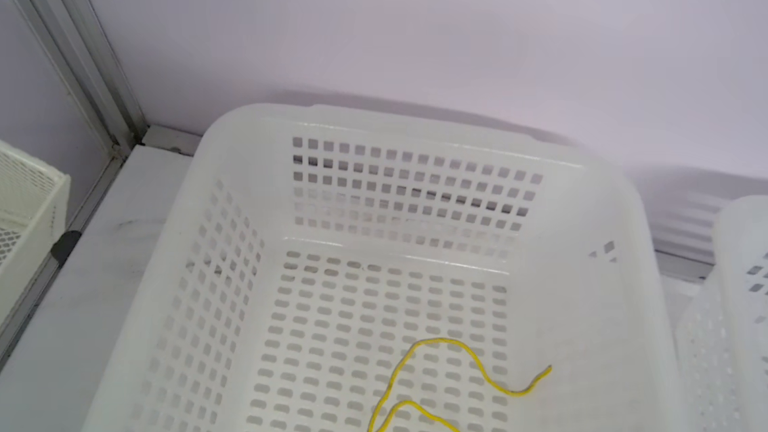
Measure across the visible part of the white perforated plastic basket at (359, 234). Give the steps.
Actual span: about 27.8 cm
Edge pixels: (93, 406), (659, 286)
Apparent span = sqrt((659 - 93)^2 + (406 - 286)^2) = 579 px
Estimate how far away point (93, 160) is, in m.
0.41
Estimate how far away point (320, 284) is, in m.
0.34
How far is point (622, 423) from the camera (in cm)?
22.5
